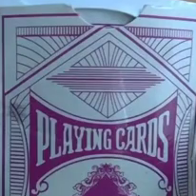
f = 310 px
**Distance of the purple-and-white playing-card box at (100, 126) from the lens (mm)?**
85

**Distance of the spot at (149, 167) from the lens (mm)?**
89

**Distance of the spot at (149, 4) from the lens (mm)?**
86

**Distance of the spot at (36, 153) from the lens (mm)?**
84

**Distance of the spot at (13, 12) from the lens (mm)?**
82

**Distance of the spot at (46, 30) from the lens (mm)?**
82

